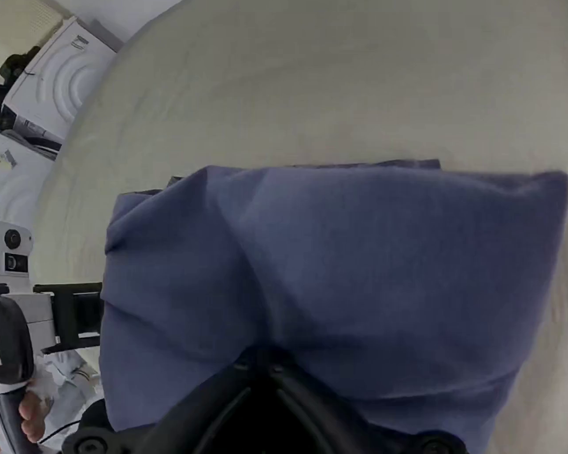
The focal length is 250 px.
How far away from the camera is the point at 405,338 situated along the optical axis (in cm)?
8.6

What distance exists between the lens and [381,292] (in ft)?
0.302

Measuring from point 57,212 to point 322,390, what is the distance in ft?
1.884

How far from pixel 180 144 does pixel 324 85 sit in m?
0.135

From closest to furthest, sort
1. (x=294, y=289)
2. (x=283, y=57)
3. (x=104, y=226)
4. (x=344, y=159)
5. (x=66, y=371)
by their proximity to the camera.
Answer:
(x=294, y=289)
(x=344, y=159)
(x=283, y=57)
(x=104, y=226)
(x=66, y=371)

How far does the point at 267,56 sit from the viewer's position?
7.76 inches

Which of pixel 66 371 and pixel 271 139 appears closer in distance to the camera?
pixel 271 139

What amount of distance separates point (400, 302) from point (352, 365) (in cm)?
3.3

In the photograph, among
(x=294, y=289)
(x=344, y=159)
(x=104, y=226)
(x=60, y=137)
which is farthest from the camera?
(x=60, y=137)

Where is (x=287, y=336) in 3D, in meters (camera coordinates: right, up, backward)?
(0.002, -0.049, -0.106)

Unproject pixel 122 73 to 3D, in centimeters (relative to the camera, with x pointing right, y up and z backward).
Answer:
(-41.1, 40.8, -48.3)

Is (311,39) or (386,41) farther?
(311,39)

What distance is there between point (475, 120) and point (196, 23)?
1.566 ft

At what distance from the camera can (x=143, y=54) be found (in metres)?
0.447

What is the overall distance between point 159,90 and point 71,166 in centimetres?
34.2

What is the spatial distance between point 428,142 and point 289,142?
0.084 m

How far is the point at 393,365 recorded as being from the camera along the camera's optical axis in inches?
3.41

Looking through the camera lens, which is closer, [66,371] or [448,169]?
[448,169]

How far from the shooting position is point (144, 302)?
0.126 m

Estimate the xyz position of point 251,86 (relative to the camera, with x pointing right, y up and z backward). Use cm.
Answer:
(-2.6, 12.0, -19.1)

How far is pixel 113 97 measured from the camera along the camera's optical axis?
1.351ft

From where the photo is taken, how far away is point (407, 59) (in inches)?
5.33

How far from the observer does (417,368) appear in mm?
83
